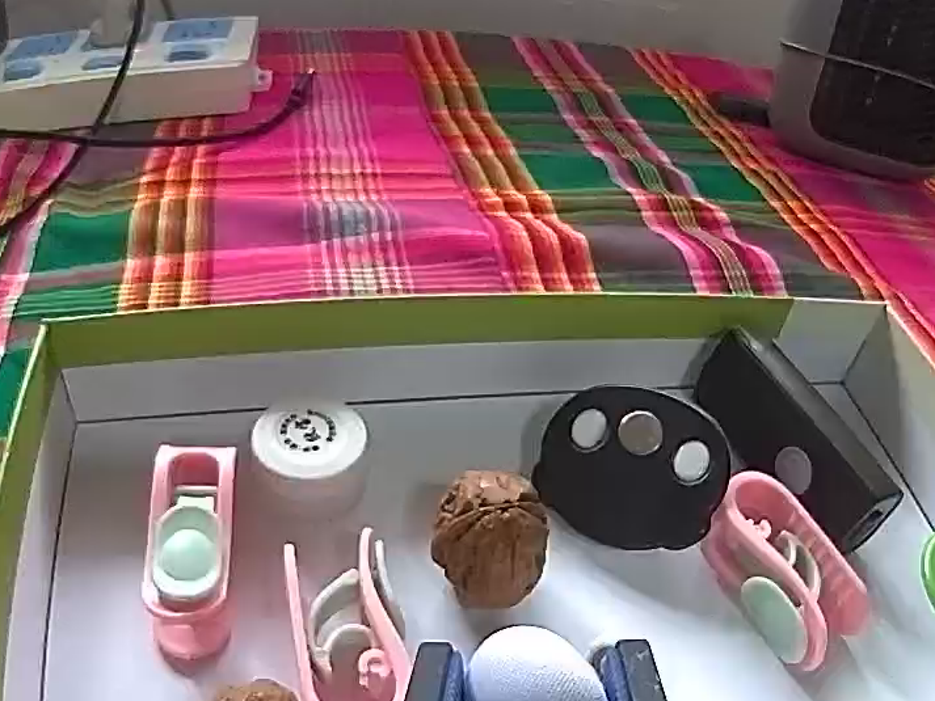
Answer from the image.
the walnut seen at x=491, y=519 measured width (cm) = 2.3
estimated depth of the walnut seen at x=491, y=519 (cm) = 15.9
